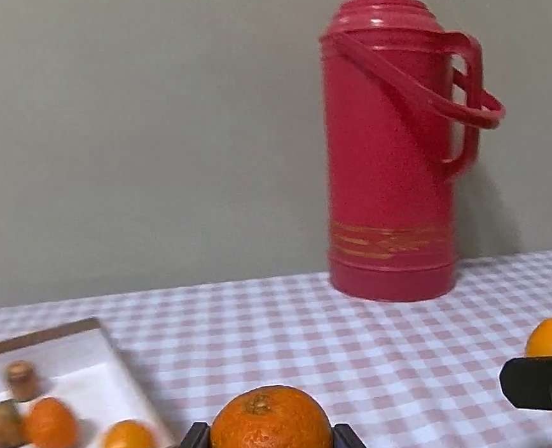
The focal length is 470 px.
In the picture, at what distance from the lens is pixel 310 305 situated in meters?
0.503

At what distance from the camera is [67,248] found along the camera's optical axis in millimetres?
602

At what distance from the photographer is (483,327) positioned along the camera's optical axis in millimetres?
423

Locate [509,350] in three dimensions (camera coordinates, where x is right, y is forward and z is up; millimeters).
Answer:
(207, 373, -103)

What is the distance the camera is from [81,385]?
355 mm

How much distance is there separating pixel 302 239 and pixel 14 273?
0.407 metres

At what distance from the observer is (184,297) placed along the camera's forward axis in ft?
1.800

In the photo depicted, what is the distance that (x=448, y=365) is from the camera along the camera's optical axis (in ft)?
1.177

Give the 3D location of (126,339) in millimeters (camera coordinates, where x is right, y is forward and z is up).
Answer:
(-150, 448, -111)

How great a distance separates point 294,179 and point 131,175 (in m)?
0.211

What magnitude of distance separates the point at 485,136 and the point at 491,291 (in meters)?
0.245

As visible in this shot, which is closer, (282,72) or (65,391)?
(65,391)

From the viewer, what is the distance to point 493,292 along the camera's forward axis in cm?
50.4

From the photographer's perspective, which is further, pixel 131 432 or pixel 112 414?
pixel 112 414

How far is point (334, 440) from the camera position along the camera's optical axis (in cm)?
13.0

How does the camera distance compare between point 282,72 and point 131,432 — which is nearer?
point 131,432

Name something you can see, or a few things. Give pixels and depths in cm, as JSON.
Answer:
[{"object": "brown-rimmed white tray", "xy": [120, 368], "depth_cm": 31.1}, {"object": "tall red thermos", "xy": [393, 142], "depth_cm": 46.7}, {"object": "rough-skinned mandarin", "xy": [271, 445], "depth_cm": 12.2}]

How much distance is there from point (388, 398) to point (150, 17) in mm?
520
